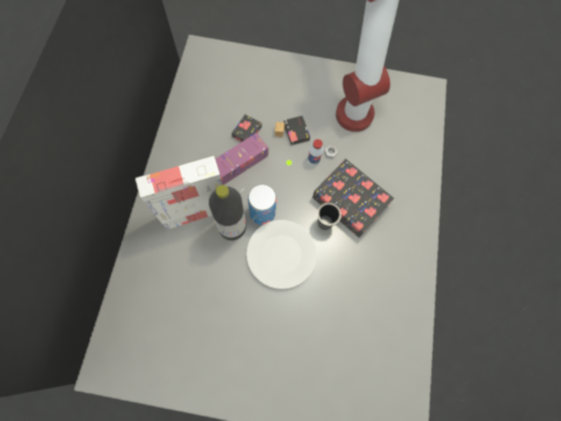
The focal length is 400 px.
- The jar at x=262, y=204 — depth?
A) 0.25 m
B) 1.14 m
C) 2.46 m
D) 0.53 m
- B) 1.14 m
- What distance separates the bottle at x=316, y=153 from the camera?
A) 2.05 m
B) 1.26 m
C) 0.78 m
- B) 1.26 m
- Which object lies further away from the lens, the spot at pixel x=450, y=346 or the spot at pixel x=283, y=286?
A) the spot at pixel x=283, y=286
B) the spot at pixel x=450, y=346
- B) the spot at pixel x=450, y=346
